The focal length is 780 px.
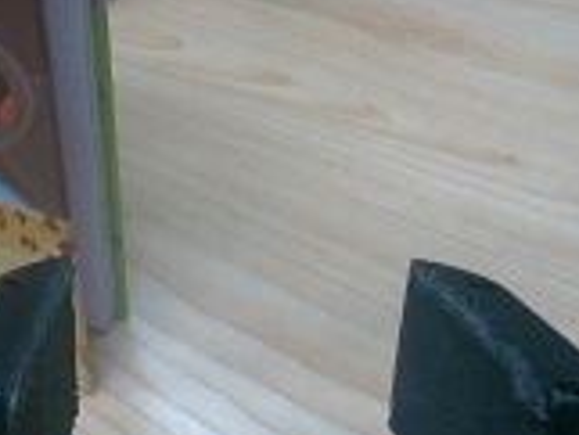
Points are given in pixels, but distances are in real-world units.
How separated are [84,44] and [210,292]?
0.097 meters

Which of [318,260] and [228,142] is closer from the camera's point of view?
[318,260]

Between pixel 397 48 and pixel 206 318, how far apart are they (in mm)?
160

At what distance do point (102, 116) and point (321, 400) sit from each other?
0.089 meters

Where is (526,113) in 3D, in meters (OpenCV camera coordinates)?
(0.080, -0.035, 0.293)

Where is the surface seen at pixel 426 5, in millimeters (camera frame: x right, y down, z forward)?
(55, -89, 353)

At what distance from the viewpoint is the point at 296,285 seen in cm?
22.0

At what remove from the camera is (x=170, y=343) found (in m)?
0.200

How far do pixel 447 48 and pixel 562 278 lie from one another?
12.6 cm

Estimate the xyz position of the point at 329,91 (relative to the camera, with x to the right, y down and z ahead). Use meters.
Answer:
(0.013, -0.045, 0.296)

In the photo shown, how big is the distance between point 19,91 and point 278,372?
0.097 m

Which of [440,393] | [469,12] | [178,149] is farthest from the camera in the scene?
[469,12]

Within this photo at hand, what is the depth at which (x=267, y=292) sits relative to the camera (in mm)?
217

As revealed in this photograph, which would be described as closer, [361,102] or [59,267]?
[59,267]

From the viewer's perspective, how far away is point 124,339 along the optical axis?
199mm

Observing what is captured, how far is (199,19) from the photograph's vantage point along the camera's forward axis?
1.089ft

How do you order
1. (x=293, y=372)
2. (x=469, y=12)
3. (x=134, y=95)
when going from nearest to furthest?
1. (x=293, y=372)
2. (x=134, y=95)
3. (x=469, y=12)

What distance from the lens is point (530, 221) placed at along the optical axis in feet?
0.815

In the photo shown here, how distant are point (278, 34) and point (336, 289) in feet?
0.469

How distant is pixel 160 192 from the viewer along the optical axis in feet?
0.807

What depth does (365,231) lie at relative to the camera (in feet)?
0.784

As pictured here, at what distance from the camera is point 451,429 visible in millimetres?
90

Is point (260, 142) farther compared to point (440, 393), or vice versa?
point (260, 142)
